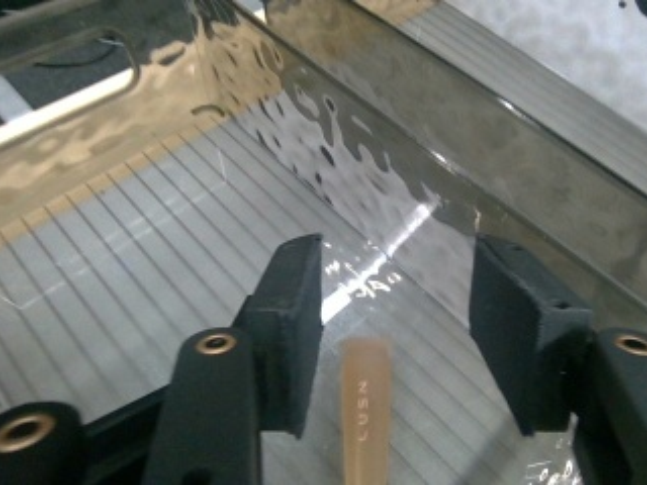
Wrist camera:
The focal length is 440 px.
is the pale flat stick near (368, 411) more distant from the lens than pixel (603, 176)
Answer in JSON. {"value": true}
Please tell me the depth of the ribbed bin floor near (134, 251) as seen from the camera. Measure in centimetres. Answer in JSON. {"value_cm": 20.5}
What's the range from the camera to pixel (25, 465)? Measure in centimetres. Answer in JSON. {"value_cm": 5.2}
Estimate depth: pixel (249, 366). Measure in centimetres. Answer in JSON. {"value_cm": 6.6}
Work out how far pixel (154, 174) is from the camera's viewpoint. Measure in centimetres. Answer in JSON. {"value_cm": 22.6}
how far away is pixel (328, 265) from the camera in this shot
Measure in centimetres. Answer in JSON. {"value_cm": 20.1}
How far back from the lens is pixel (104, 342)? Measure in centimetres. Answer in JSON. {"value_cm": 18.4}
the depth at pixel (39, 152)? Measure in centimetres. Answer in JSON. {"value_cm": 20.5}
